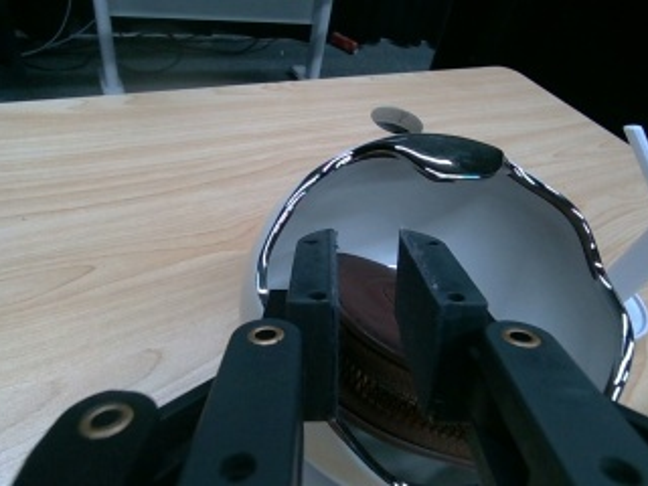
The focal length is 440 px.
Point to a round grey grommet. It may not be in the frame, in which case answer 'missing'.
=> (x=395, y=120)
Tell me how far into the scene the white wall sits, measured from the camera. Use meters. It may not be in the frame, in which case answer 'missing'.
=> missing
